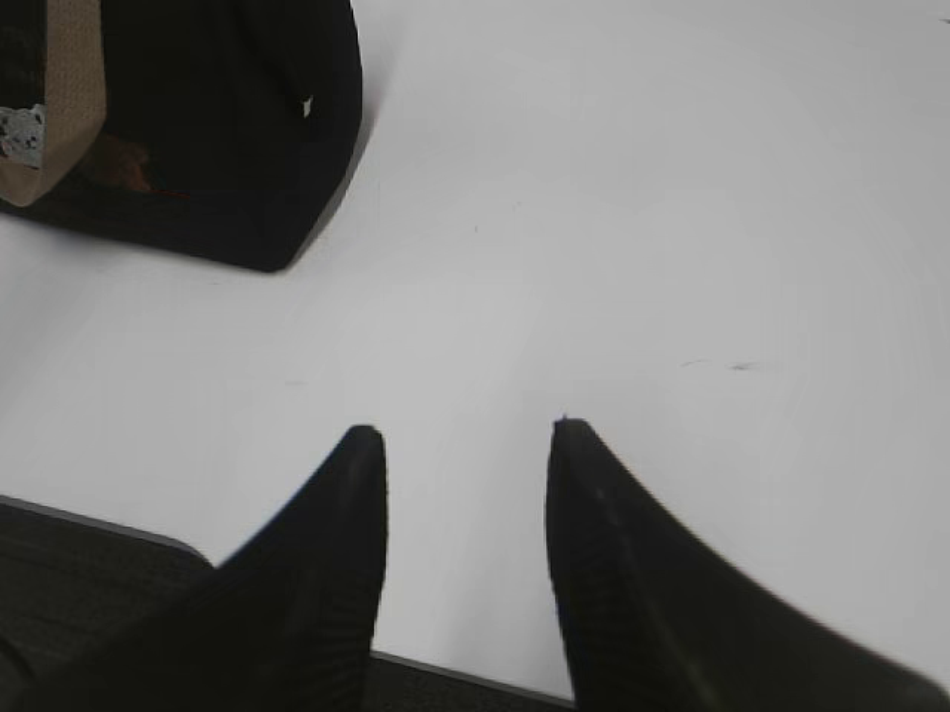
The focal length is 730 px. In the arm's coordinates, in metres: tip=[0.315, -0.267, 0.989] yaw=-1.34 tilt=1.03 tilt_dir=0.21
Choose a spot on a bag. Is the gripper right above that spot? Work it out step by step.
Bag: pixel (189, 126)
Where the gripper would land: (449, 688)
Gap right in the image: about -0.127 m
Gap up in the image: about 0.236 m
Image right, in the arm's axes = (cos(yaw), sin(yaw)) = (cos(-1.34), sin(-1.34)) = (0.229, -0.973)
Image up, in the arm's axes = (-sin(yaw), cos(yaw)) = (0.973, 0.229)
Move = gap right * image right + gap up * image up = -0.127 * (0.229, -0.973) + 0.236 * (0.973, 0.229) = (0.201, 0.178) m
Goal = tip + move = (0.315, -0.267) + (0.201, 0.178) = (0.516, -0.089) m
Length of the move = sqrt(0.201^2 + 0.178^2) = 0.268 m
Lined up (within 0.02 m)? 0.268 >= 0.02, so no
